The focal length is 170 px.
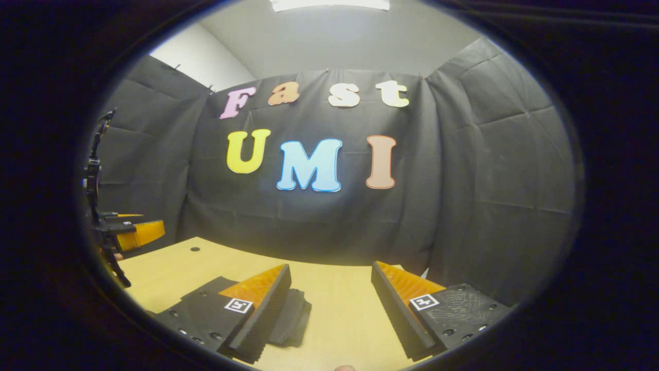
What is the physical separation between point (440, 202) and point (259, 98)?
4.478ft

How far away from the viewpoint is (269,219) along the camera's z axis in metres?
0.831

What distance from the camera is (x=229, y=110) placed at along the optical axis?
92.7cm

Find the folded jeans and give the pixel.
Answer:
(294, 317)

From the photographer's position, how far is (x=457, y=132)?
60.9 centimetres

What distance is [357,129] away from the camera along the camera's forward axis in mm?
827

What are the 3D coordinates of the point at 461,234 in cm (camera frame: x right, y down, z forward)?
(58.4, 22.9, 54.0)

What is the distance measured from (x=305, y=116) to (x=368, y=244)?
87.9 cm

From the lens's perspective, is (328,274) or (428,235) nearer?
(328,274)

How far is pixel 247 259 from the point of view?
61.9 centimetres

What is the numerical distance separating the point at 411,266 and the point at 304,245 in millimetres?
624

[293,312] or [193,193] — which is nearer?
[293,312]

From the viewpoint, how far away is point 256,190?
850 millimetres

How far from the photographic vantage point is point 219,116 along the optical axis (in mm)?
926

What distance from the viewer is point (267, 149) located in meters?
0.862

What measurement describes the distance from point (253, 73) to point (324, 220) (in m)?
3.362

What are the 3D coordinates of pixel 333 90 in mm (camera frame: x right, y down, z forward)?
(17, -710, 867)
